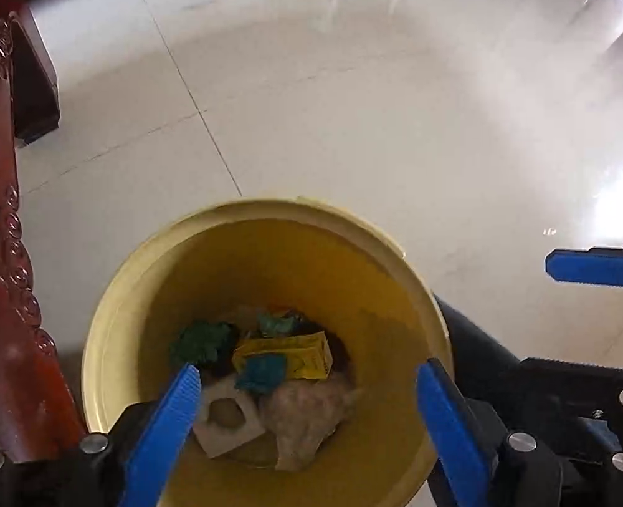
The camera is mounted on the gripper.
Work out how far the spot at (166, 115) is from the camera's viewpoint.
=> The spot at (166, 115) sits about 0.63 metres away.
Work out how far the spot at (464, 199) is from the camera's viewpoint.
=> The spot at (464, 199) sits about 0.69 metres away.
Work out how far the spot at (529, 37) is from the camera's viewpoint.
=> The spot at (529, 37) sits about 0.98 metres away.
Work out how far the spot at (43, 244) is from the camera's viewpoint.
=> The spot at (43, 244) sits about 0.51 metres away.
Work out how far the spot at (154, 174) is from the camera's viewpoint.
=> The spot at (154, 174) sits about 0.59 metres away.
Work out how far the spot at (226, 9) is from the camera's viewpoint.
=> The spot at (226, 9) sits about 0.75 metres away.
